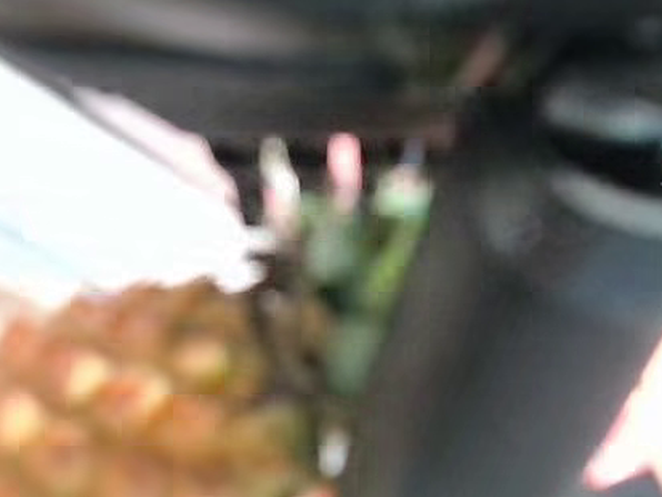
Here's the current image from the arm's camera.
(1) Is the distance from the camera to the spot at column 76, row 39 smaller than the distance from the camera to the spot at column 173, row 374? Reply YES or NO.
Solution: YES
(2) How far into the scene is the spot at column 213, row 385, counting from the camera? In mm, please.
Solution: approx. 111 millimetres
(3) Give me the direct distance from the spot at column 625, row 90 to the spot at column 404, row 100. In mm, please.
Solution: approx. 26 millimetres
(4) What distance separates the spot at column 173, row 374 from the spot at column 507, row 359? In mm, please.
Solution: approx. 84 millimetres
